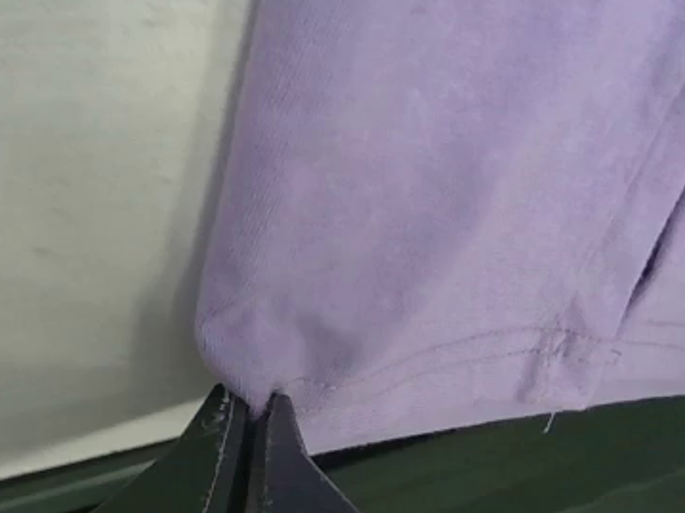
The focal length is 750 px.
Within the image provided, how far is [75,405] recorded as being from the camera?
13.4cm

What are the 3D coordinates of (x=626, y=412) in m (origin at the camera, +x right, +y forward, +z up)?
(0.093, 0.251, -0.052)

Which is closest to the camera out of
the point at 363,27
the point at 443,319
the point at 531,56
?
the point at 363,27

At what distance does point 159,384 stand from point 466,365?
78 millimetres

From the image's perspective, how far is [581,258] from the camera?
7.22 inches

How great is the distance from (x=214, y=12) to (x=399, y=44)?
33 millimetres

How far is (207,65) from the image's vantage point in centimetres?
11.1

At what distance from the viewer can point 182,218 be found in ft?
0.405

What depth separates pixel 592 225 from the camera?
179 millimetres

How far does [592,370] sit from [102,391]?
137 mm

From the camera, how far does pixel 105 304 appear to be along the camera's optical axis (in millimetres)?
125

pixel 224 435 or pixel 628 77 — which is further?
pixel 628 77

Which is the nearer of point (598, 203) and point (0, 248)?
point (0, 248)

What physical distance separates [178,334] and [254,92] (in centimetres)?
4.7

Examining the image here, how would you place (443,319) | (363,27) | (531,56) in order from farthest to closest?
(443,319), (531,56), (363,27)

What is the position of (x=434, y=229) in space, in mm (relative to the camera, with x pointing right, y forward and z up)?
(18, 152, 5)

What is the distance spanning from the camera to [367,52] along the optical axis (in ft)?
0.404

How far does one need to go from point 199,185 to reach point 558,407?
0.134 metres

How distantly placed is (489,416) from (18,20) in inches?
6.04

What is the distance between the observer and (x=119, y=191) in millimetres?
115

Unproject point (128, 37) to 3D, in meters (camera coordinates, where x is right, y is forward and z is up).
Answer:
(-0.029, 0.103, 0.030)

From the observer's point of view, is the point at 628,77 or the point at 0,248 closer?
the point at 0,248

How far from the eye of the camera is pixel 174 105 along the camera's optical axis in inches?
4.41
